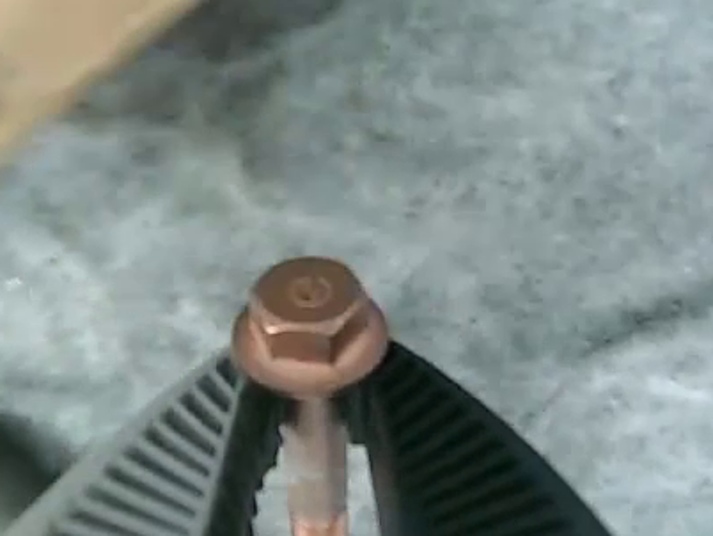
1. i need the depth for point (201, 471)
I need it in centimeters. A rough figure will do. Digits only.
10
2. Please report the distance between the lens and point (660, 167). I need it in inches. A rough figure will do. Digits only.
6
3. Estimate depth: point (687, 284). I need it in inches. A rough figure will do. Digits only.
6
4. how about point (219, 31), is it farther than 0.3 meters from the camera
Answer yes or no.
no
